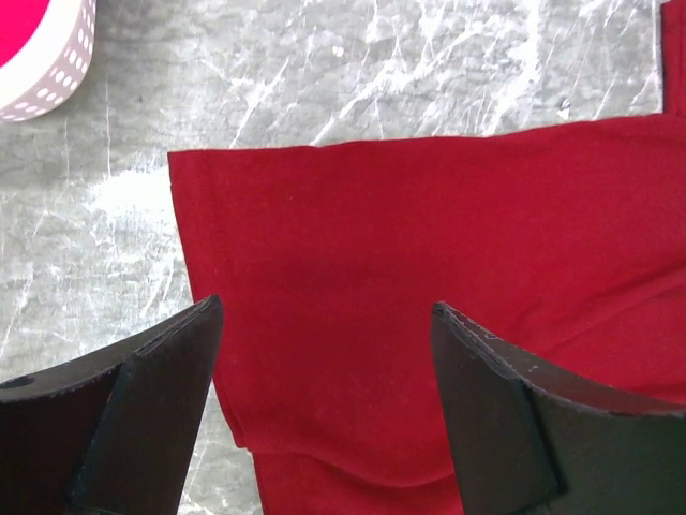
**How far would my fingertips travel in a straight line to get to the red cloth at column 547, row 231?**
~23.1 centimetres

